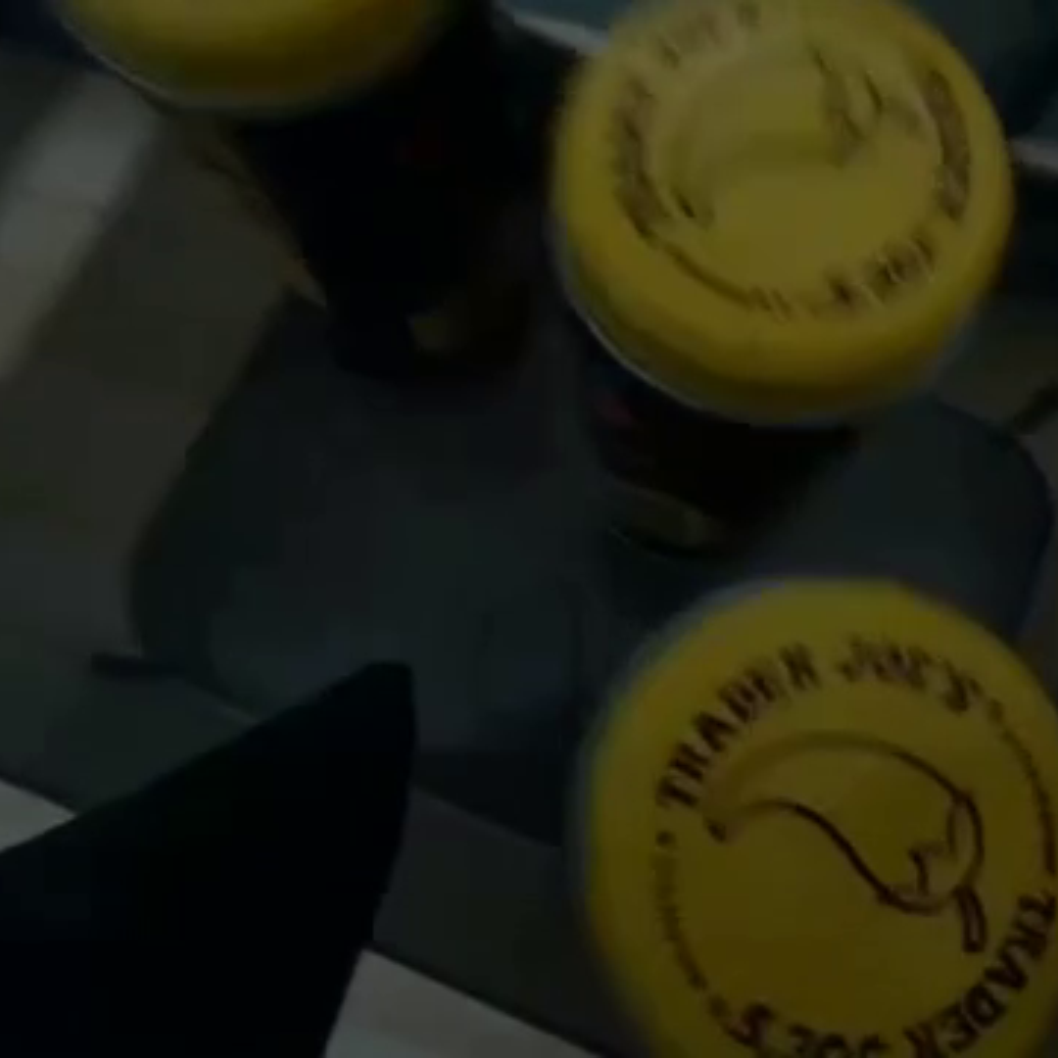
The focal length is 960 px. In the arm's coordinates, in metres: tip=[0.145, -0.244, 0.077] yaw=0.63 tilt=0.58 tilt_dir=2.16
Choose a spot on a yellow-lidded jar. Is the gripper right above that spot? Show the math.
Yellow-lidded jar: at (833, 809)
Where the gripper would land: (752, 694)
Error right in the picture ≈ 0.003 m
Error up in the picture ≈ -0.011 m
Picture right, in the arm's axes = (cos(yaw), sin(yaw)) = (cos(0.63), sin(0.63)) = (0.808, 0.589)
Picture up, in the arm's axes = (-sin(yaw), cos(yaw)) = (-0.589, 0.808)
Move = error right × picture right + error up × picture up = 0.003 × (0.808, 0.589) + (-0.011) × (-0.589, 0.808) = (0.009, -0.007) m
Goal = tip + move = (0.145, -0.244) + (0.009, -0.007) = (0.154, -0.251) m
Distance to move = √(0.009² + (-0.007)²) = 0.011 m
Lined up (within 0.02 m)? 0.011 < 0.02, so yes
